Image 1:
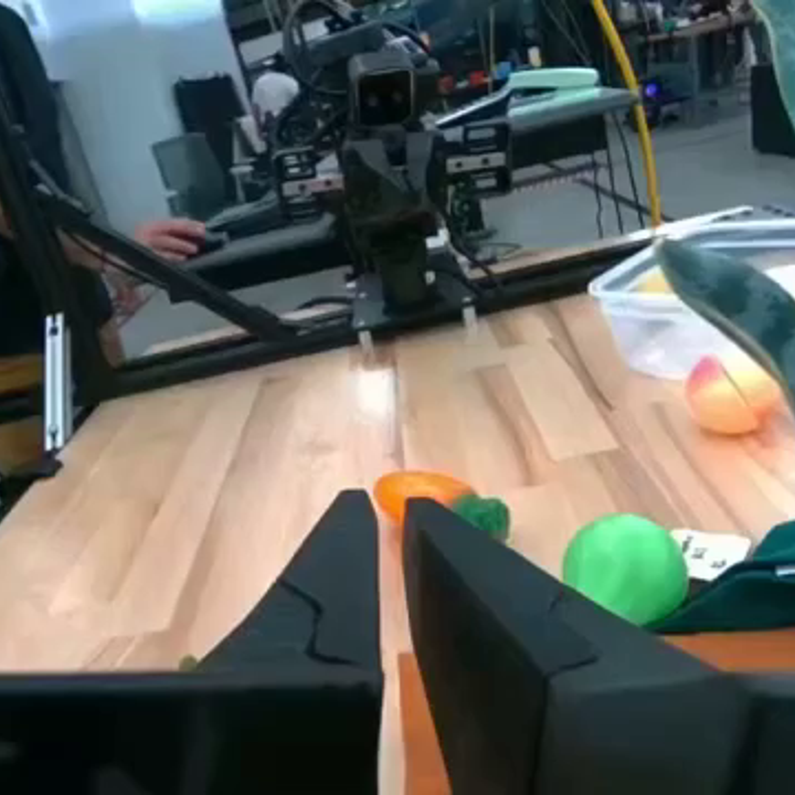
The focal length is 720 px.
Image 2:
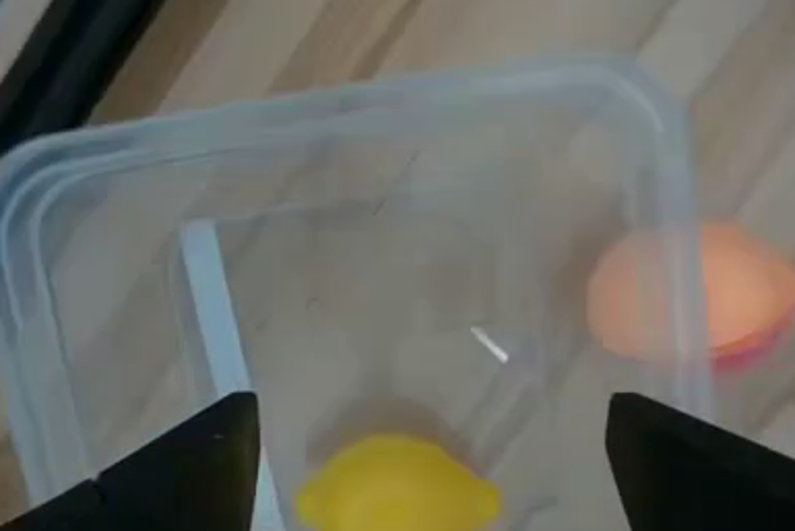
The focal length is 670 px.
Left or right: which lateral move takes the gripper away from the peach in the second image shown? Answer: Left.
